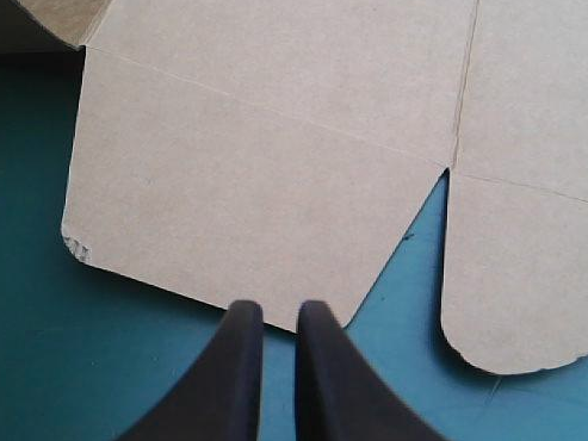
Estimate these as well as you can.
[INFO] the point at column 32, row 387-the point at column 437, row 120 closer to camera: the point at column 32, row 387
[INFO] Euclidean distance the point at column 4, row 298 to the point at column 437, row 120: 8.5 inches
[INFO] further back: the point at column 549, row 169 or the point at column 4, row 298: the point at column 549, row 169
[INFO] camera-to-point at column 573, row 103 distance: 12.0 inches
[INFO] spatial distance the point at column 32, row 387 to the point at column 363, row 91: 8.0 inches
